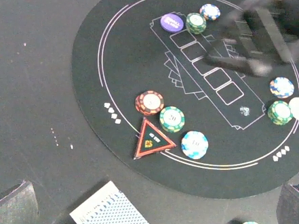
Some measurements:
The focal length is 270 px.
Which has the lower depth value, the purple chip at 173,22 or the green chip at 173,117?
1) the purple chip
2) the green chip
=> 2) the green chip
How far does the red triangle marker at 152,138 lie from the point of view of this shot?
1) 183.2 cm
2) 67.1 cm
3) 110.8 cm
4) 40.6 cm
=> 4) 40.6 cm
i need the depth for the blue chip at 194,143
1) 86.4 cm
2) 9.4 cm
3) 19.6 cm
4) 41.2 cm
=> 4) 41.2 cm
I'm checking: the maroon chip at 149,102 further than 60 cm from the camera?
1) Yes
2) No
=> 2) No
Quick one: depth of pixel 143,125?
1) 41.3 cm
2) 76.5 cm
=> 1) 41.3 cm
